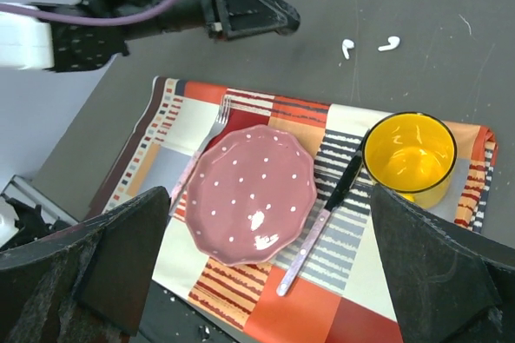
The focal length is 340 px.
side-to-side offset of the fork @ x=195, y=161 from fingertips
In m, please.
0.124 metres left.
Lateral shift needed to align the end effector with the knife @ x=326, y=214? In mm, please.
65 millimetres right.
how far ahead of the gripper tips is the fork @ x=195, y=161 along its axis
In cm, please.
Approximately 24.6 centimetres.
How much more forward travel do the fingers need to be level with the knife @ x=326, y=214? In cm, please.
Approximately 12.7 centimetres.
